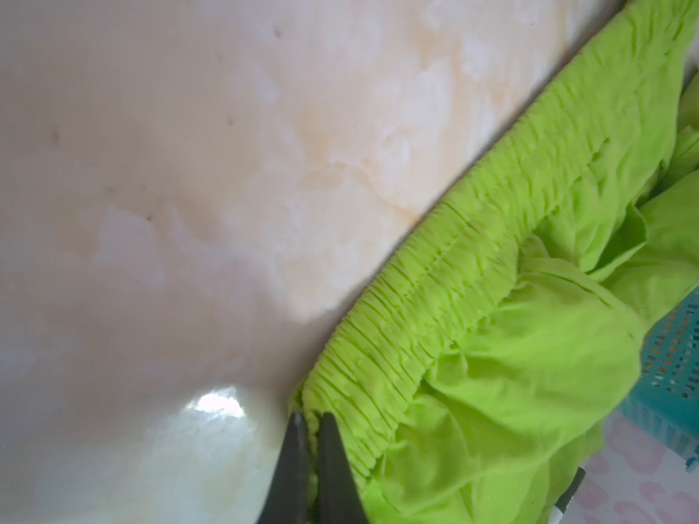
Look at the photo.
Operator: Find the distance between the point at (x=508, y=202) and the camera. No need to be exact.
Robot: 0.16 m
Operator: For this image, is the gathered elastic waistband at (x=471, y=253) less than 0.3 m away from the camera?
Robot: yes
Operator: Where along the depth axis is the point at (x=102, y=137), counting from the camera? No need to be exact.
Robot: 0.06 m
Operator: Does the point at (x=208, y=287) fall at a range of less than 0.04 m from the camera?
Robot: no
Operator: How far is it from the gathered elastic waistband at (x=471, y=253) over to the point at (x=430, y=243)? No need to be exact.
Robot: 0.02 m
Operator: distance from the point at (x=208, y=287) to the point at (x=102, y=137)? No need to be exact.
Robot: 0.04 m
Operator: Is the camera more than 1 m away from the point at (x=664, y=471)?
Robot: no
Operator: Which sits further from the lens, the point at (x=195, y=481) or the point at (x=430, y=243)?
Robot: the point at (x=430, y=243)
